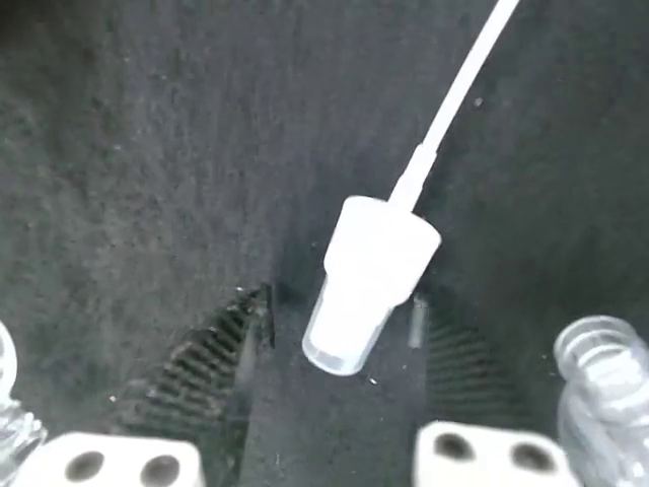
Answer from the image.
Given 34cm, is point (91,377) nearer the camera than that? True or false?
True
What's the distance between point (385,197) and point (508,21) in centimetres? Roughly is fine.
5cm
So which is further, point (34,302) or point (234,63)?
Point (34,302)
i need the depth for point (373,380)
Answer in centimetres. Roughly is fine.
14cm
